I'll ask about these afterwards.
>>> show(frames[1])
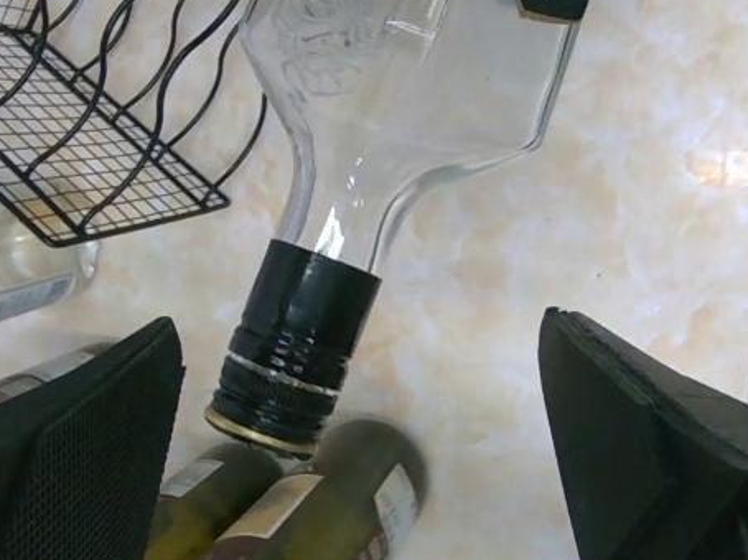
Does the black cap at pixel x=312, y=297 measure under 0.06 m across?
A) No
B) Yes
B)
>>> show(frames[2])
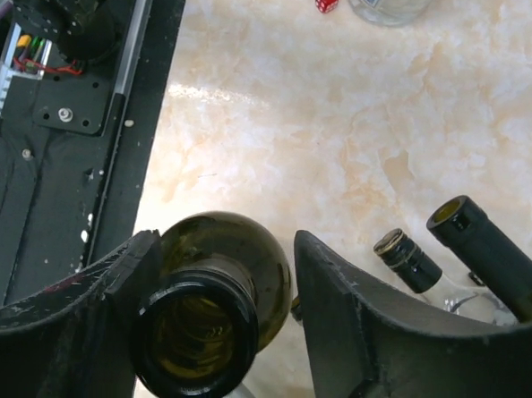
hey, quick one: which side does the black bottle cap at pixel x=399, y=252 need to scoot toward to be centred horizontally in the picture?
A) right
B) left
B)
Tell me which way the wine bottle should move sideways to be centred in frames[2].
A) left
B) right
A)
